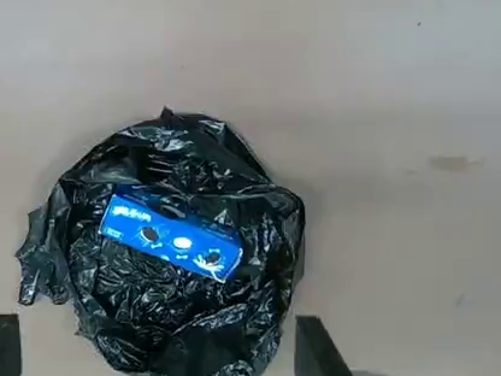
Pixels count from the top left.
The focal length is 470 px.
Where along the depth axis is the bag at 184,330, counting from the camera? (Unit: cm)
About 64.6 centimetres.

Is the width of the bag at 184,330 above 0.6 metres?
No.

